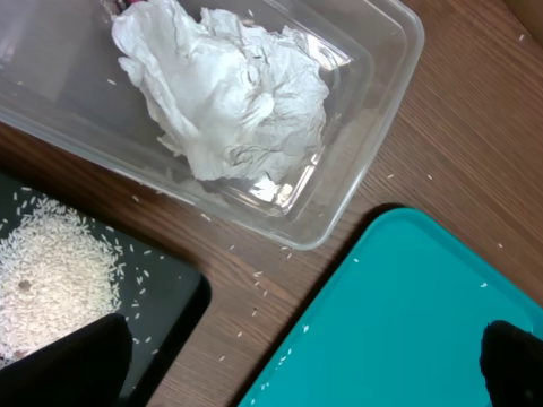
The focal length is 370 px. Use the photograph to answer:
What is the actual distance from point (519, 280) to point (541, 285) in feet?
0.118

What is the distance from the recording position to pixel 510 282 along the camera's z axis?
1.362 ft

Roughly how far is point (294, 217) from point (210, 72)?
0.495 ft

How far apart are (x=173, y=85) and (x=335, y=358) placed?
31.5 cm

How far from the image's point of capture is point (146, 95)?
30.1cm

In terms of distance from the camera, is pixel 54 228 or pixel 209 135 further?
pixel 54 228

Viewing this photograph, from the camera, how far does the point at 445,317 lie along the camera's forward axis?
40.7 centimetres

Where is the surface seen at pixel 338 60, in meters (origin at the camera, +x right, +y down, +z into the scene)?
(0.063, -0.133, 0.337)

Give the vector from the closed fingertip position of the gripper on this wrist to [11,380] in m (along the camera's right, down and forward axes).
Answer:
(-0.051, -0.005, -0.030)

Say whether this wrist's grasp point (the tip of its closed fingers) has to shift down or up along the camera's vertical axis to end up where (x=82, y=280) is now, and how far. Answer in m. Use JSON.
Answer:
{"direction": "down", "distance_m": 0.034}

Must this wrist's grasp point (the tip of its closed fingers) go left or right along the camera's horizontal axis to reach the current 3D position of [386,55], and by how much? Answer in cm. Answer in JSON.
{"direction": "right", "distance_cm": 8.6}

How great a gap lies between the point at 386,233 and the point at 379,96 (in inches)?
6.34

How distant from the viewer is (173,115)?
0.931 feet

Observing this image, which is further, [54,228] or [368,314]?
[368,314]

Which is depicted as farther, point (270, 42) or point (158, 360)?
point (158, 360)

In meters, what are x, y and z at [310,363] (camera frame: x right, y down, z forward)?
(0.042, 0.171, 0.389)

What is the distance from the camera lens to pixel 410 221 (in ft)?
1.240

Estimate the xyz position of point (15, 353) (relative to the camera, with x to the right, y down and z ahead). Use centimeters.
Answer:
(-22.2, 13.1, 34.1)

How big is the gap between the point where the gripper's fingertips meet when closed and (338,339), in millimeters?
323

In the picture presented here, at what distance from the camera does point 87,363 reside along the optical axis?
81 millimetres

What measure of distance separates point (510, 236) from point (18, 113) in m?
0.504

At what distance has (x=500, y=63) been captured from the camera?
0.372 meters

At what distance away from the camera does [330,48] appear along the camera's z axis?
334mm

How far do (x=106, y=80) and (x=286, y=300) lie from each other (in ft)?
0.845

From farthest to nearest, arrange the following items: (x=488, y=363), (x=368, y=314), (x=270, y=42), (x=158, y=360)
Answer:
(x=368, y=314) → (x=158, y=360) → (x=270, y=42) → (x=488, y=363)

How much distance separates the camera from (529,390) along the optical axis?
73 mm

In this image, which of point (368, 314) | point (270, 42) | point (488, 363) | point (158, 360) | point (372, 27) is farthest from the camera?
point (368, 314)
